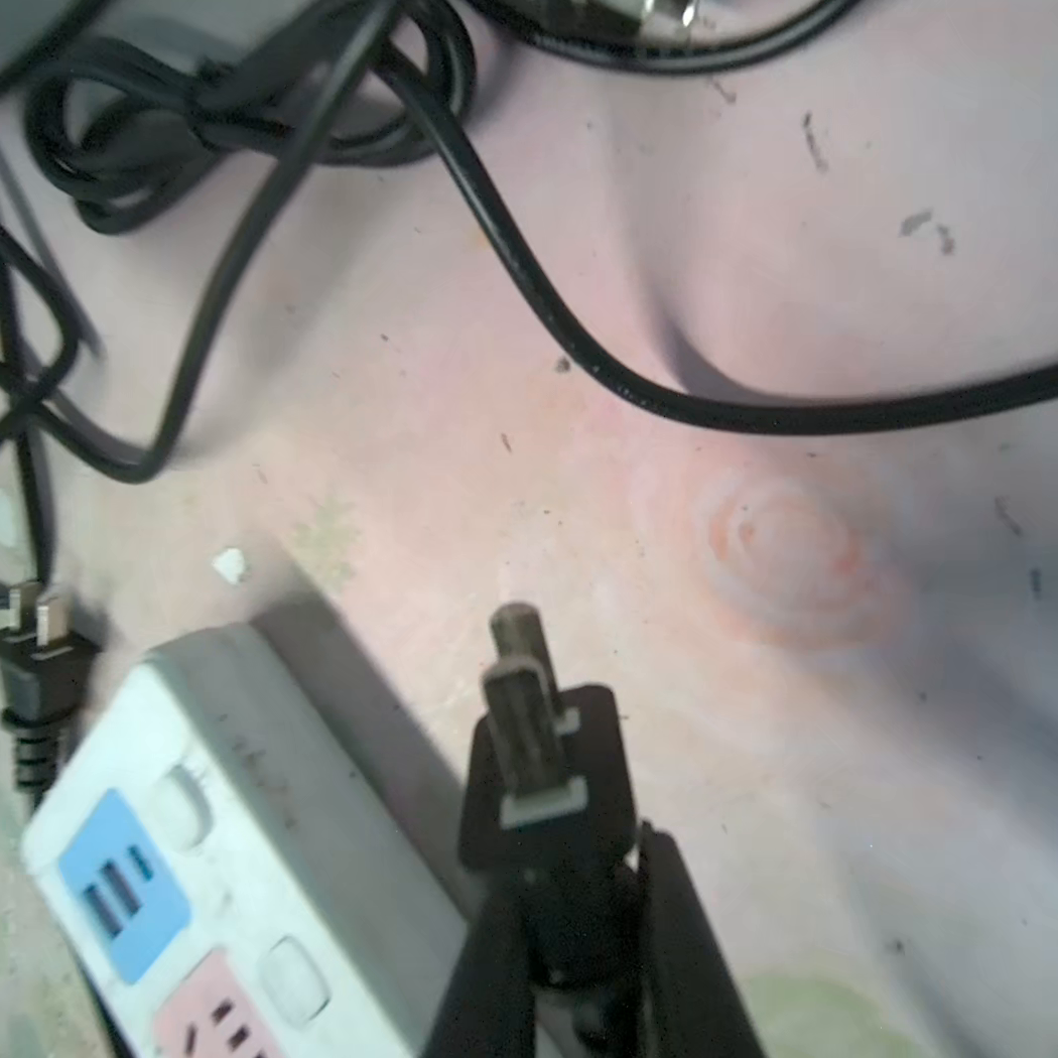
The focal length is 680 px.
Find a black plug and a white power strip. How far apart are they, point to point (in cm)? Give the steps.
Black plug: at (44, 654), depth ≈ 19.2 cm
White power strip: at (259, 919), depth ≈ 14.0 cm
Gap in the image plane ≈ 9.3 cm
Depth gap = 19.2 - 14.0 = 5.2 cm
Distance = sqrt(gap in the image plane^2 + depth gap^2) = sqrt(9.3^2 + 5.2^2) = 10.7 cm
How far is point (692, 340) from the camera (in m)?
0.130
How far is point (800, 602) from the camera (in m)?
0.126
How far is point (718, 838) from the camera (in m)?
0.135
